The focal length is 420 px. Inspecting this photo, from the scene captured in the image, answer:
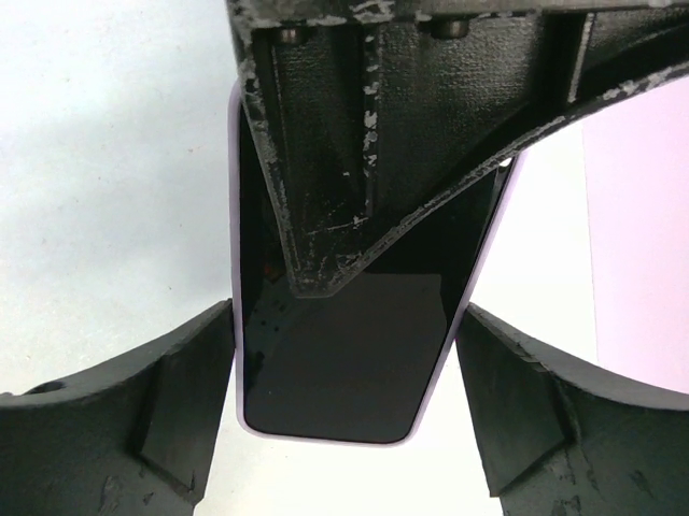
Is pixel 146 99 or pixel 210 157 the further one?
pixel 210 157

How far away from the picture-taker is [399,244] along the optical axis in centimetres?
11.9

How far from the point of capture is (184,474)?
0.323 ft

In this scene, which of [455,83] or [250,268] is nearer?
[455,83]

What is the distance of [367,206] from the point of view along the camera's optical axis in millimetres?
103

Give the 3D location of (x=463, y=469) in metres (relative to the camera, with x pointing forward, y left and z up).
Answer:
(0.445, -0.122, -0.222)

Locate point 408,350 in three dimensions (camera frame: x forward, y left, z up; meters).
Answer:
(0.144, -0.020, -0.031)

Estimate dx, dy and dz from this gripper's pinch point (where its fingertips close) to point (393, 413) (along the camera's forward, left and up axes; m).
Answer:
(0.014, -0.018, -0.043)

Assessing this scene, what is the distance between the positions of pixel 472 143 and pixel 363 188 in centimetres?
2.6

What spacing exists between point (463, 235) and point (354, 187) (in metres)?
0.037

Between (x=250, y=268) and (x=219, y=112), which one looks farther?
(x=219, y=112)

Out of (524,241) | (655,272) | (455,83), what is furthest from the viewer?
(655,272)

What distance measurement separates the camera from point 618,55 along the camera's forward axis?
2.77 inches

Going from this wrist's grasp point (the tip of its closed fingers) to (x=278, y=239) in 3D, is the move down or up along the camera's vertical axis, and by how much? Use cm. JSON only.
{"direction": "up", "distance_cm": 2.3}

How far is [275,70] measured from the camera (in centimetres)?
8.1

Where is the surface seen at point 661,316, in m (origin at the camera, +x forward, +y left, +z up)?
(0.528, -0.396, -0.071)

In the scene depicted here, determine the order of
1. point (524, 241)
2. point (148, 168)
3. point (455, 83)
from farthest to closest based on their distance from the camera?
point (524, 241)
point (148, 168)
point (455, 83)

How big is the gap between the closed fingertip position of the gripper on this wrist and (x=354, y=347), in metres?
0.014

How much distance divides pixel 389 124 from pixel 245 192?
0.043 m

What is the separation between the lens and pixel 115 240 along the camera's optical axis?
0.738ft

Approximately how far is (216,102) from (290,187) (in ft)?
0.581

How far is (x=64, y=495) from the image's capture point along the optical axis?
0.062 meters

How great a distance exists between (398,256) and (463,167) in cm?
3.7

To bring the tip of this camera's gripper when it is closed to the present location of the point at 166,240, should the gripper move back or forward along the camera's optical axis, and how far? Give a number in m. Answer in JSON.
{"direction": "forward", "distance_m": 0.091}

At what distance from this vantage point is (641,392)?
0.069m

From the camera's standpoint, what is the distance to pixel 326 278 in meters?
0.121

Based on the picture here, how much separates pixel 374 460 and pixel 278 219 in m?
0.316
